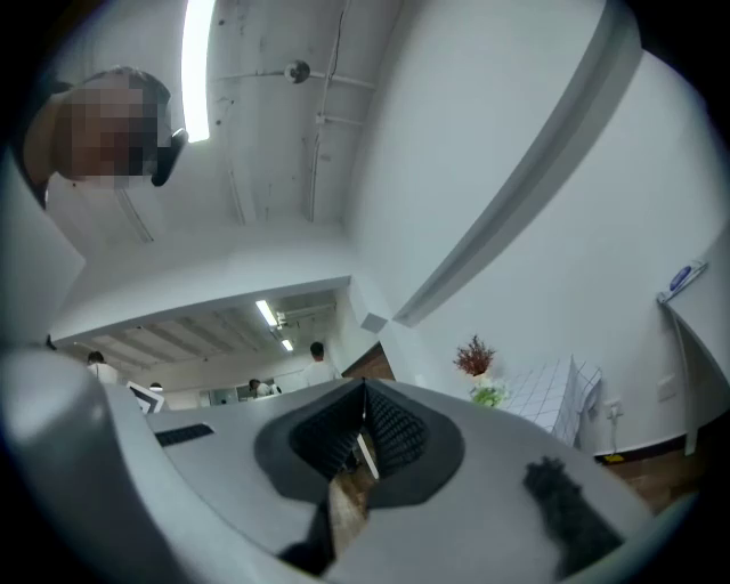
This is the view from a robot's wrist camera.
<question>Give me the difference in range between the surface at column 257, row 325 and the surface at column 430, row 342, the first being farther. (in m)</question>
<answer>About 3.25 m</answer>
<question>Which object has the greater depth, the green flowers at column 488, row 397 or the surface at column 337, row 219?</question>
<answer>The surface at column 337, row 219</answer>
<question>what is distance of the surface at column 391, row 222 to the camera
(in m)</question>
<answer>About 1.33 m</answer>
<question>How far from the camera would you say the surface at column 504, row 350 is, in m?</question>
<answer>About 0.80 m</answer>
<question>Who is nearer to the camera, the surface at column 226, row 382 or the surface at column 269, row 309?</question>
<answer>The surface at column 269, row 309</answer>
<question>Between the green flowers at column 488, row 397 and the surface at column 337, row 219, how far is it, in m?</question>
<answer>About 2.53 m</answer>
